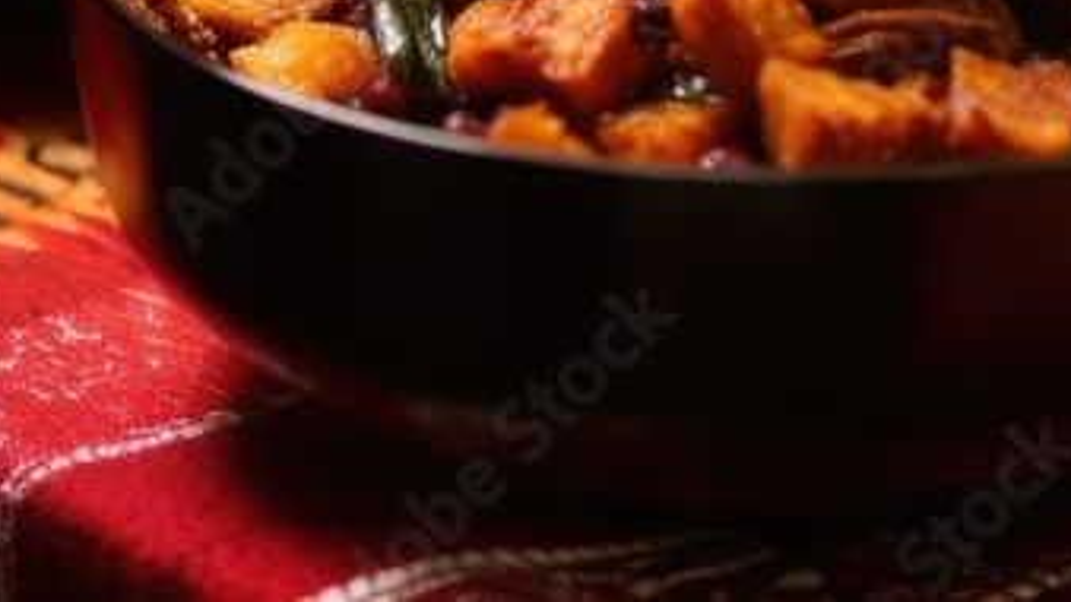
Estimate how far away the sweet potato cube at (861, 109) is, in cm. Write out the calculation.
Endpoints: (758, 108), (941, 144)
True span ≈ 3.5 cm
Span in pixels = √((941 − 758)² + (144 − 108)²) = 187 px
Focal length ≈ 8030 px
Distance = focal length × true span / span in pixels = 8030 × 3.5 / 187 = 150.3 cm
